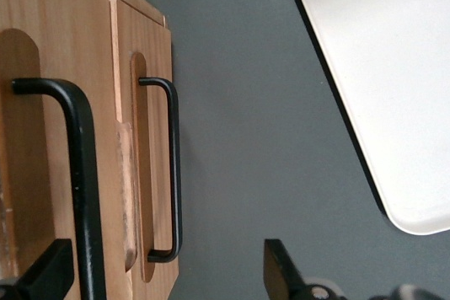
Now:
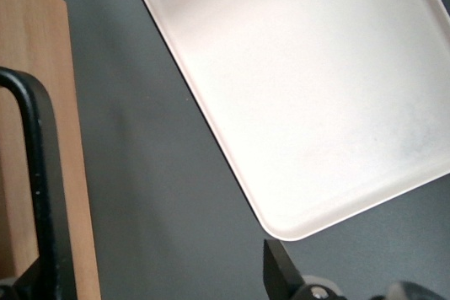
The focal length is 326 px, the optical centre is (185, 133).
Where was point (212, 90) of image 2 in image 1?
[351, 75]
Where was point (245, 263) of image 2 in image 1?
[362, 251]
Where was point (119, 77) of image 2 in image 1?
[251, 55]
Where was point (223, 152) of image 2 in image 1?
[355, 140]
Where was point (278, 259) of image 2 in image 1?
on the gripper
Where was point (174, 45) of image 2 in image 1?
[316, 26]
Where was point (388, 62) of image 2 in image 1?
out of view
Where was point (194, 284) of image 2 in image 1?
[305, 265]
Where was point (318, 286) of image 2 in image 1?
on the gripper
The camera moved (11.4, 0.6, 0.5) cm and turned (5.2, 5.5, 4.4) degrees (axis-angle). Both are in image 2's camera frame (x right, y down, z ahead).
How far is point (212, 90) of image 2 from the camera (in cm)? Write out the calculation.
Match in image 1: (351, 75)
Lens distortion: small
Without the rotation = (351, 75) rotated by (-5.2, -5.5, -4.4) degrees = (308, 96)
Shift in x = 308 - 212 = 96 px
Pixels from centre = 308 - 185 = 123 px
Depth = (focal length × move right - pixels from centre × move ahead) / shift = (326 × 11.4 - 123 × 0.5) / 96 = (3716.4 - 61.5) / 96 = 3654.9 / 96 = 38.1 cm
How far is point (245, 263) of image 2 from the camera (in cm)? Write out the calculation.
Match in image 1: (362, 251)
Lens distortion: small
Without the rotation = (362, 251) rotated by (-5.2, -5.5, -4.4) degrees = (338, 266)
Shift in x = 338 - 245 = 93 px
Pixels from centre = 338 - 185 = 153 px
Depth = (focal length × move right - pixels from centre × move ahead) / shift = (326 × 11.4 - 153 × 0.5) / 93 = (3716.4 - 76.5) / 93 = 3639.9 / 93 = 39.1 cm
